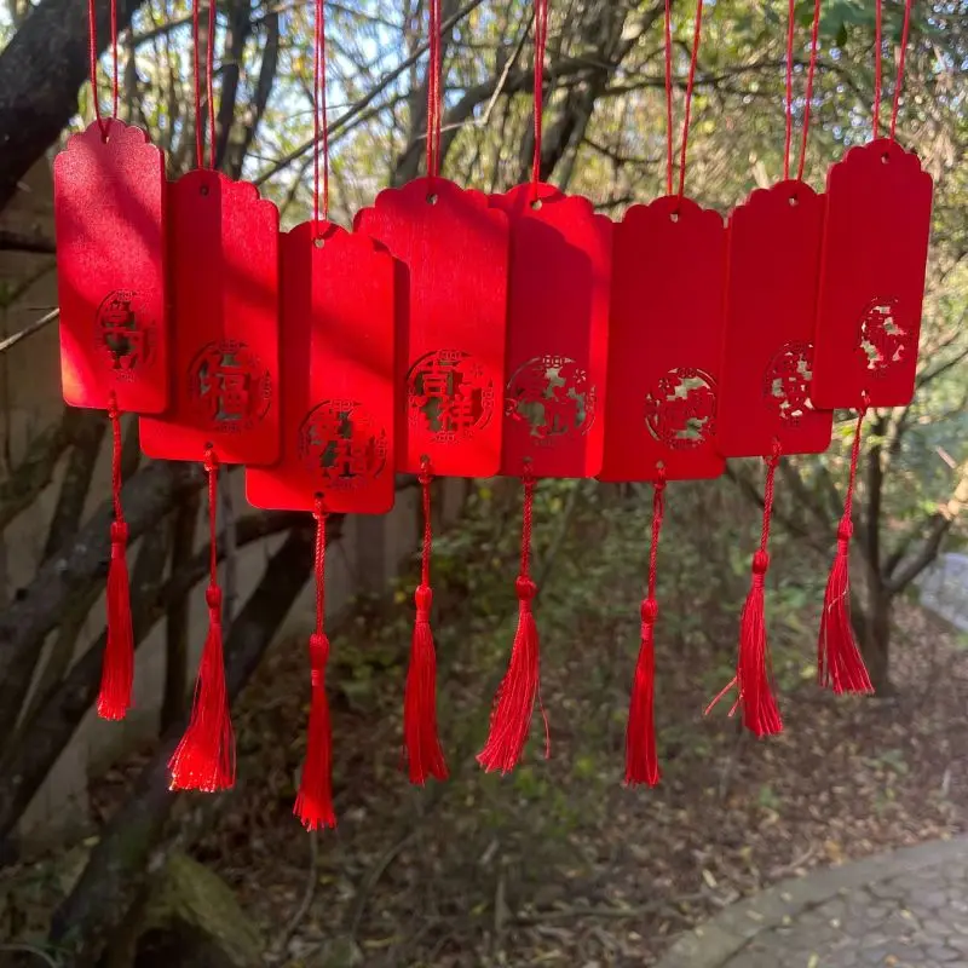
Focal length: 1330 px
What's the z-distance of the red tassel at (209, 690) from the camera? In camera coordinates, the red tassel at (209, 690) has a depth of 52.3 cm.
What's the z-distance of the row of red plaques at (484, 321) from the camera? In camera coordinates, the row of red plaques at (484, 321) has a depth of 48.3 cm.
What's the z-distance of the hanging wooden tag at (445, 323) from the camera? In camera coordinates, the hanging wooden tag at (445, 323) has a depth of 48.6 cm.
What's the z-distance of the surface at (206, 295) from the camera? In camera coordinates, the surface at (206, 295) has a depth of 49.3 cm.
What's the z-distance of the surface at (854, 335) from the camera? In camera coordinates, the surface at (854, 335) has a depth of 50.1 cm.
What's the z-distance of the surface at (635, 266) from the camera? In camera coordinates, the surface at (635, 266) has a depth of 48.9 cm.
